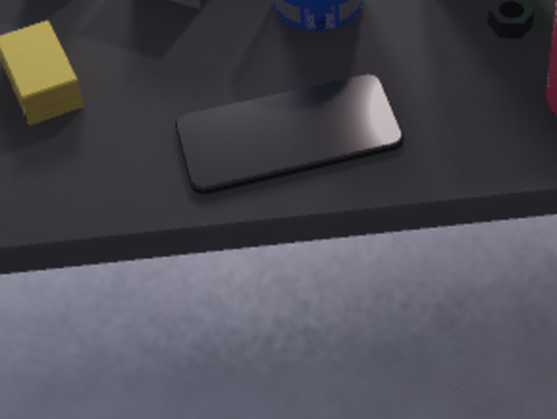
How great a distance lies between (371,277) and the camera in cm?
178.2

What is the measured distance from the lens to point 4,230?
957mm

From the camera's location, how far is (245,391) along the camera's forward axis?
1.687m

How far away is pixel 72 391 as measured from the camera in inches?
67.27

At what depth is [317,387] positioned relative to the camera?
1682 millimetres

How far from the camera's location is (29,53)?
1025 mm

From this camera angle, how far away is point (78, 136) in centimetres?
100.9
